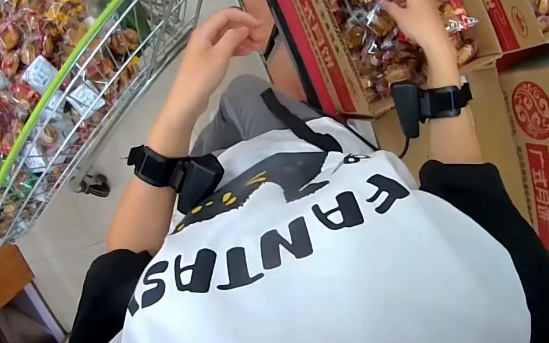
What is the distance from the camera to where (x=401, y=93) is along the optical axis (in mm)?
408

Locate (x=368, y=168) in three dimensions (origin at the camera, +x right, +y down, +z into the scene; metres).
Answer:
(0.073, 0.000, 0.270)

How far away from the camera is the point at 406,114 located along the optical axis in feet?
1.361

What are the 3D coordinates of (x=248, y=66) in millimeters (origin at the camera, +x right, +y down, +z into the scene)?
(-101, -392, 1299)

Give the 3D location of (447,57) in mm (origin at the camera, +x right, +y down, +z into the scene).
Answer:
(201, -123, 361)

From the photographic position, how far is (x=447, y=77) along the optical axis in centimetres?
36.3

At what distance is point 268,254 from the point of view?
23.5 cm

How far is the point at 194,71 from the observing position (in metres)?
0.330

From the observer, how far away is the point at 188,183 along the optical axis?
1.195ft

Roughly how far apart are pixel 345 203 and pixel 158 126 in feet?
0.670

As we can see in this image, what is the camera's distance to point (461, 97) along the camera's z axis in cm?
36.4

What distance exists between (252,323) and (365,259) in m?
0.077

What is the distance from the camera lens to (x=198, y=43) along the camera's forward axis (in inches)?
12.98

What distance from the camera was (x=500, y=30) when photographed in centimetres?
45.8

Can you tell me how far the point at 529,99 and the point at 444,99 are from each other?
25.4 centimetres

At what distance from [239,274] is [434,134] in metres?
0.293
